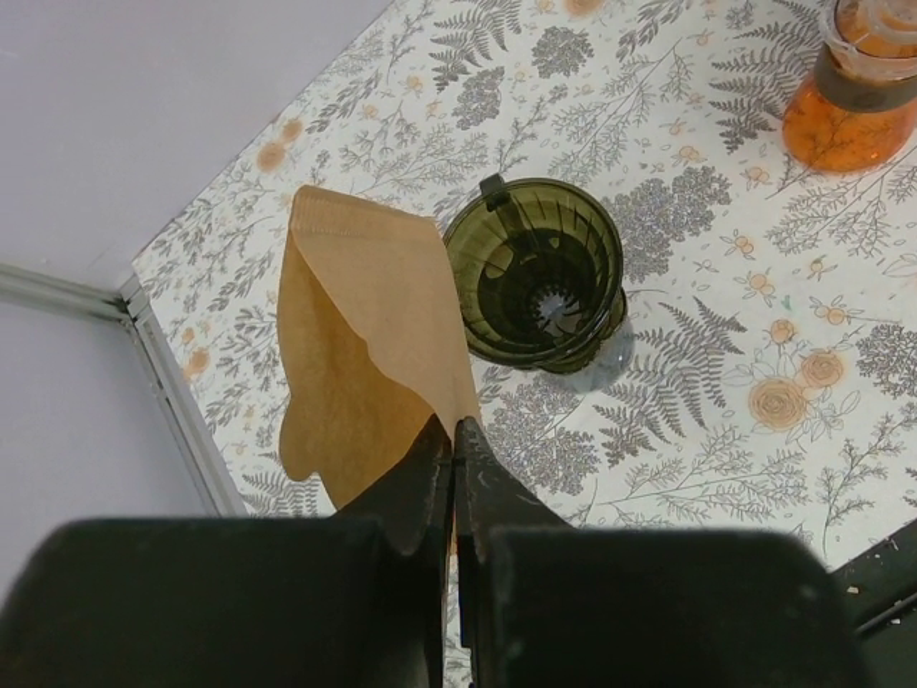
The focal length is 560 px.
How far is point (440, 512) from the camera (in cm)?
8.1
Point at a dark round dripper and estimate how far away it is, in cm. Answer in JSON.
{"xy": [533, 250], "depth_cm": 35.1}
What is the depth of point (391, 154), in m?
0.602
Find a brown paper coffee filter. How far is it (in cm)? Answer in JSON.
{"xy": [351, 436], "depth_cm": 15.5}
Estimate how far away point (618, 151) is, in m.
0.511
